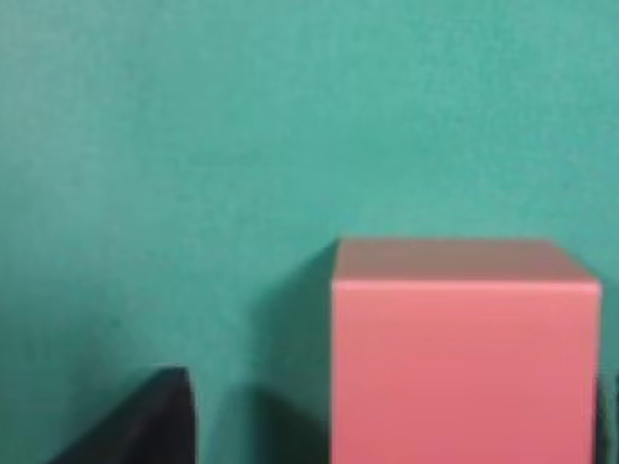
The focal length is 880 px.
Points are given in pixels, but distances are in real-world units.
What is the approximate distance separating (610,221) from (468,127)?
0.086ft

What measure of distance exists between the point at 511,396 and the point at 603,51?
55 mm

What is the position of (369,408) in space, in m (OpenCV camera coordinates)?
(0.007, 0.021, 0.107)

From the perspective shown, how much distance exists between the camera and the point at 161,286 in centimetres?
13.9

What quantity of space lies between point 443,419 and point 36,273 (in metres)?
0.067

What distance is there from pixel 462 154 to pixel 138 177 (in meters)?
0.049

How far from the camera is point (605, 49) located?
0.417 ft

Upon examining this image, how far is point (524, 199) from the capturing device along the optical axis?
132mm

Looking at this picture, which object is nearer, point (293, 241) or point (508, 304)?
point (508, 304)

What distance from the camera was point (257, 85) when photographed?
5.20 inches

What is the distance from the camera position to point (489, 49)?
128mm

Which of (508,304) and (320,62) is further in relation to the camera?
(320,62)

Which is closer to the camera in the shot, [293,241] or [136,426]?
[136,426]

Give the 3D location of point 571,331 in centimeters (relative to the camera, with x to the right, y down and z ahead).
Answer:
(3.1, 1.2, 10.4)

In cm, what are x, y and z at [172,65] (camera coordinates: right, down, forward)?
(-2.0, -2.4, 13.2)

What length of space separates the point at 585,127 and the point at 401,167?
28 mm

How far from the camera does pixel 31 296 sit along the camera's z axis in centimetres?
14.0

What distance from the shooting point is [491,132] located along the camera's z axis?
131 millimetres

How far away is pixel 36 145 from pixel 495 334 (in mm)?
74

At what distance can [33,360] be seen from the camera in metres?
0.142

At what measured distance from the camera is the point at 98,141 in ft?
0.444
